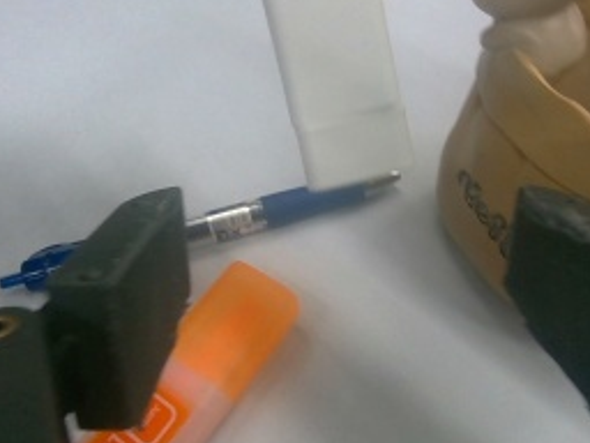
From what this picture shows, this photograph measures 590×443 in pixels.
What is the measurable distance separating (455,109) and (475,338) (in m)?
0.11

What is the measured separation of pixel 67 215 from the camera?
20.0cm

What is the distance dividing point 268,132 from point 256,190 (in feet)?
0.12

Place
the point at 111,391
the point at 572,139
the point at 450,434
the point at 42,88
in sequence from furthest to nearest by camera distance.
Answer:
the point at 42,88, the point at 450,434, the point at 572,139, the point at 111,391

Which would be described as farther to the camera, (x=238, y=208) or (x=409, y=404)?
(x=238, y=208)

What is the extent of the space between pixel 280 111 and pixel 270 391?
13.0 cm

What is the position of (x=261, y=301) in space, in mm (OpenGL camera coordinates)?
(-10, -23, -147)

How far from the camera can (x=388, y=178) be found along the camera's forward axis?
191mm

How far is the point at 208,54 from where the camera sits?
0.874ft

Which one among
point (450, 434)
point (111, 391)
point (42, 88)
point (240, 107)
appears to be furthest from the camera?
point (42, 88)

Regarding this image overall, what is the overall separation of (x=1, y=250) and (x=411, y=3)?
9.53 inches

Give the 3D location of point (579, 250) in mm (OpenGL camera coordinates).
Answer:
(45, -5, -77)

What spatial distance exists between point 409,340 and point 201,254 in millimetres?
79

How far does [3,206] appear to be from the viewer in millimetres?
206

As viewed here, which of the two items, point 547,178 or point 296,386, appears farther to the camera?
point 296,386

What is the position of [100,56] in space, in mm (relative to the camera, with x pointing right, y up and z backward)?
(-105, 89, -273)

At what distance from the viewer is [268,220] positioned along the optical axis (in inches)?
7.19

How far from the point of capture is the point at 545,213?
85mm

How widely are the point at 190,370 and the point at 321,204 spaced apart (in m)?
0.08

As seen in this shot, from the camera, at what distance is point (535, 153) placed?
0.379 ft

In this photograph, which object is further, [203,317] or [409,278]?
[409,278]

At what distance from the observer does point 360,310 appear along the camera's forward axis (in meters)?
0.16

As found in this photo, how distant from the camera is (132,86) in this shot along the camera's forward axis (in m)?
0.25
